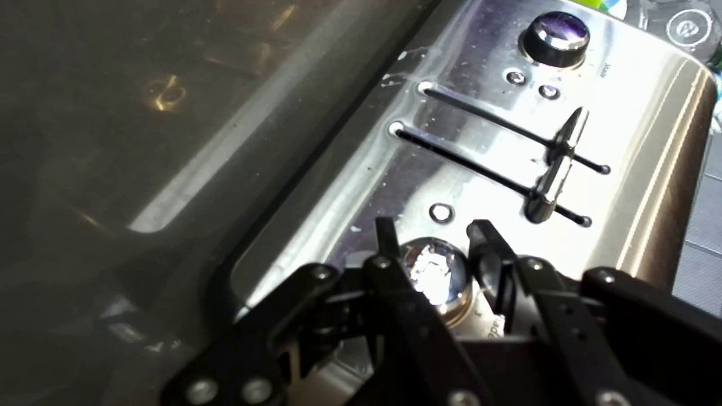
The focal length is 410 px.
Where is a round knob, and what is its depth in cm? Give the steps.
Pixel: (555, 41)
Endpoints: (527, 29), (586, 48)
Size in the image = √((586 - 527)² + (48 - 29)²) = 62 px
Real size ≈ 3.5 cm
Depth = focal length · real size / size in the image = 410 · 3.5 / 62 = 23.1 cm
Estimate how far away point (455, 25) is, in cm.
26.7
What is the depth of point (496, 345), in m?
0.095
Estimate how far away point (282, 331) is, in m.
0.095
